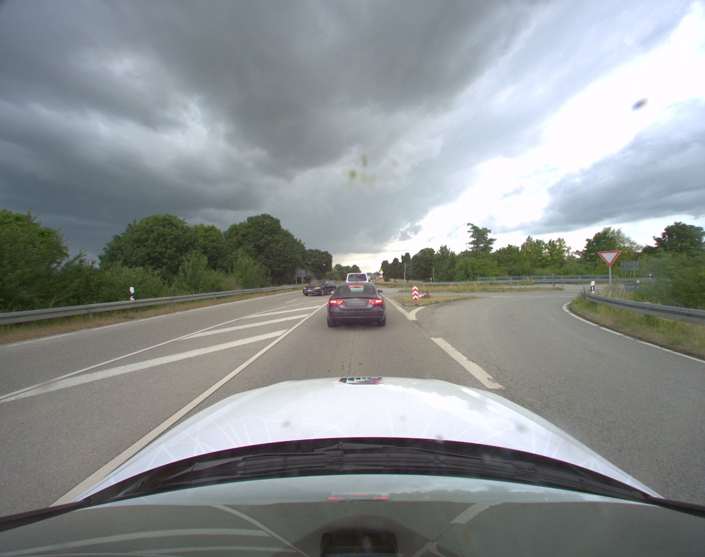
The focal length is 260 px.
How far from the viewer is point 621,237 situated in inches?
1819

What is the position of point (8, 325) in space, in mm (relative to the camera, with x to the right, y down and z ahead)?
(-10014, 1374, 7580)

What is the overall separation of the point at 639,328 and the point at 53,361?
42.7ft

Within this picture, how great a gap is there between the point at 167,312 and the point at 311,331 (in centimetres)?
894

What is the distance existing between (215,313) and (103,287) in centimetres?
490

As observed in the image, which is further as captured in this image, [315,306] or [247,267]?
[247,267]

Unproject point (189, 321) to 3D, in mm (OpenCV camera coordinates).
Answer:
(-6380, 1660, 10025)

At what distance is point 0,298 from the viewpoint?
8.26 metres

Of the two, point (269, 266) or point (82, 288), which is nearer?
point (82, 288)

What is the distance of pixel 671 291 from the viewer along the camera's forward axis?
14.8 meters

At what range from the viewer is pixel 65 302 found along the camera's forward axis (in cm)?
1069

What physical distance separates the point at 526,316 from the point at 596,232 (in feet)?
161

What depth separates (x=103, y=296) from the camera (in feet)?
37.8

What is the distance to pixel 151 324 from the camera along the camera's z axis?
948 centimetres

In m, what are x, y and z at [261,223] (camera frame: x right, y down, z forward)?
(-14.91, -8.19, 41.09)

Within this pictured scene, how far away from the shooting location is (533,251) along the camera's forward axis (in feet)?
172

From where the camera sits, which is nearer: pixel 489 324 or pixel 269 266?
pixel 489 324

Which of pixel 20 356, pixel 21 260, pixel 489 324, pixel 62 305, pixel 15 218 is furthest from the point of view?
pixel 15 218

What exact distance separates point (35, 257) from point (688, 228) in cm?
6567

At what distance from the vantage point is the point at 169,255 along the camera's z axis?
31239 millimetres

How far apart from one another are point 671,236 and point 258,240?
62183 mm

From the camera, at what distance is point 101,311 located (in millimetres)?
9876

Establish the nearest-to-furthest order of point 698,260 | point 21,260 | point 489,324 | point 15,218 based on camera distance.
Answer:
point 489,324 < point 21,260 < point 15,218 < point 698,260
